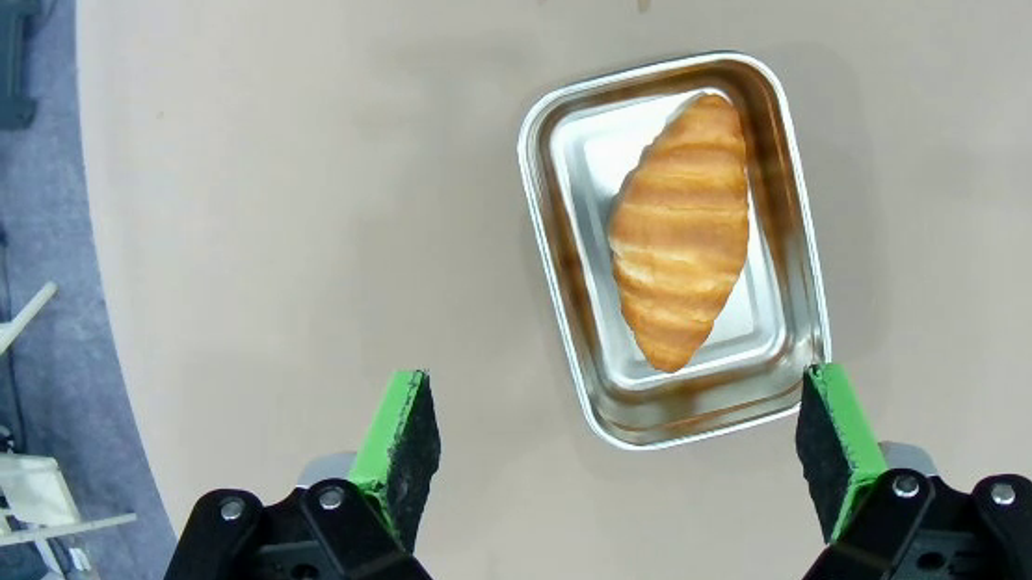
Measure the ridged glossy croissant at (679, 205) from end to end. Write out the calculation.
Physical size: about 13.3 cm
Opposite edges: (679, 114), (679, 369)
Size in pixels = 369 - 114 = 255 px
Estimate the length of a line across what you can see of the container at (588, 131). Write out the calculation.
Physical size: about 20.4 cm
Opposite edges: (638, 69), (722, 433)
Size in pixels = sqrt((722 - 638)^2 + (433 - 69)^2) = 374 px
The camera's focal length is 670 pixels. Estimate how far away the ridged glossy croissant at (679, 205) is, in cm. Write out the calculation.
Depth = focal length * physical size / size in pixels = 670 * 13.3 / 255 = 34.9 cm
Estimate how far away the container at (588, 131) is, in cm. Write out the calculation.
Depth = focal length * physical size / size in pixels = 670 * 20.4 / 374 = 36.5 cm
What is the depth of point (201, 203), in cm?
36.1
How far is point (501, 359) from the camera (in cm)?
37.3
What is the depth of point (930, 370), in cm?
37.5
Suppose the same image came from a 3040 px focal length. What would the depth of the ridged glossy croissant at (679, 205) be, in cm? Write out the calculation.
Depth = focal length * physical size / size in pixels = 3040 * 13.3 / 255 = 158.6 cm
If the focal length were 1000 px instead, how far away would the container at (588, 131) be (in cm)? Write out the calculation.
Depth = focal length * physical size / size in pixels = 1000 * 20.4 / 374 = 54.5 cm
